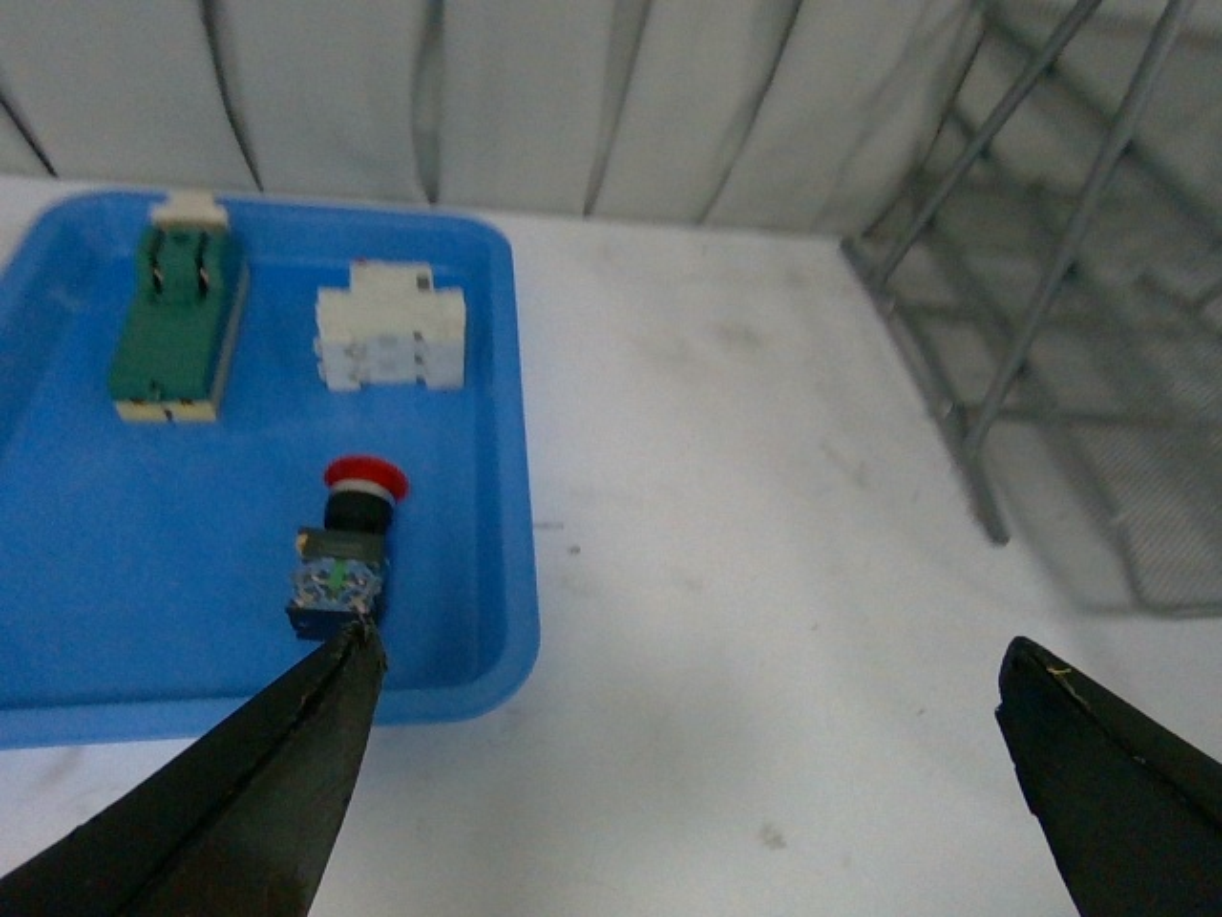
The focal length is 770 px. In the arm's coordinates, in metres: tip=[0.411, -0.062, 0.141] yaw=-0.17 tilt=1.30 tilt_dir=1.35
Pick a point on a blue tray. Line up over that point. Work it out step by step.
Blue tray: pixel (128, 660)
Spot straight below the gripper: below the picture
Gap right in the picture ≈ -0.166 m
Gap up in the picture ≈ 0.102 m
Picture right, in the arm's axes = (cos(yaw), sin(yaw)) = (cos(-0.17), sin(-0.17)) = (0.986, -0.169)
Picture up, in the arm's axes = (-sin(yaw), cos(yaw)) = (0.169, 0.986)
Move = gap right * picture right + gap up * picture up = -0.166 * (0.986, -0.169) + 0.102 * (0.169, 0.986) = (-0.146, 0.129) m
Target = tip + move = (0.411, -0.062) + (-0.146, 0.129) = (0.265, 0.067) m
Distance to move = sqrt((-0.146)^2 + 0.129^2) = 0.195 m
Lined up to begin with (within 0.02 m)? 0.195 >= 0.02, so no
